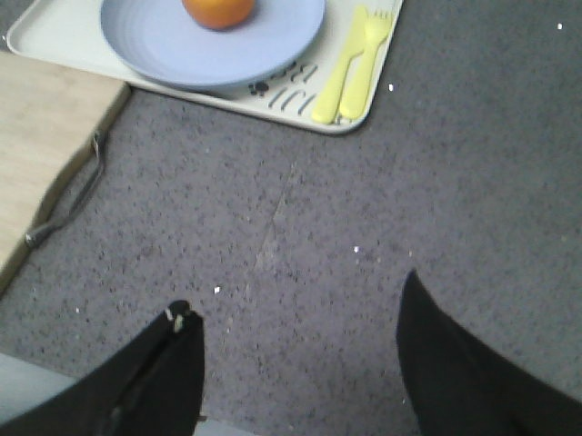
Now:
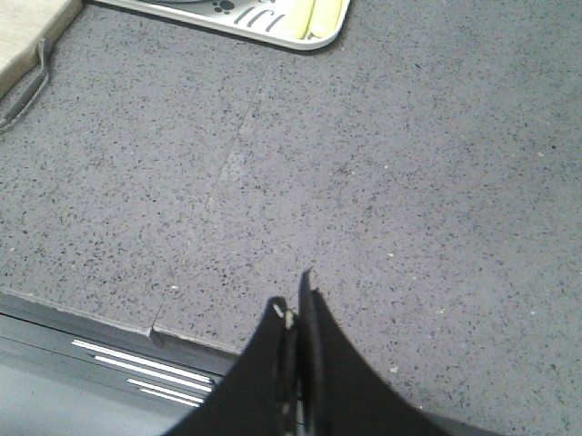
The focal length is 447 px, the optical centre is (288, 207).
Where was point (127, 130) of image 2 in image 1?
[173, 219]
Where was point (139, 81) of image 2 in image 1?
[183, 168]
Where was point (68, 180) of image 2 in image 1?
[123, 269]
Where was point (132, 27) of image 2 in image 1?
[175, 113]
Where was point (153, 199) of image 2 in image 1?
[196, 287]
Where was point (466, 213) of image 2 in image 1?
[487, 301]
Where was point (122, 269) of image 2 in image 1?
hidden
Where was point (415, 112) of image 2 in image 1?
[439, 194]
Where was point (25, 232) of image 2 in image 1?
[87, 320]
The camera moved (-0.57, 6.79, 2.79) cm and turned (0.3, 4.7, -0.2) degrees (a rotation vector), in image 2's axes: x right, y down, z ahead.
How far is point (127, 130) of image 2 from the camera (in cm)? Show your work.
In image 1: (173, 219)
Lens distortion: small
Without the rotation = (173, 219) rotated by (-0.3, -4.7, 0.2) degrees = (133, 221)
Shift in y = 221 - 130 = 91 px
Pixels from centre = 221 - 207 = 14 px
Depth = (focal length · move down - pixels from centre · move ahead) / shift = (447 · 6.79 - 14 · 2.79) / 91 = (3035.13 - 39.06) / 91 = 2996.07 / 91 = 32.9 cm
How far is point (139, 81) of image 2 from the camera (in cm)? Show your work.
In image 1: (183, 168)
Lens distortion: small
Without the rotation = (183, 168) rotated by (-0.3, -4.7, 0.2) degrees = (144, 169)
Shift in y = 169 - 81 = 88 px
Pixels from centre = 169 - 207 = -38 px
Depth = (focal length · move down - pixels from centre · move ahead) / shift = (447 · 6.79 - (-38) · 2.79) / 88 = (3035.13 - (-106.02)) / 88 = 3141.15 / 88 = 35.7 cm
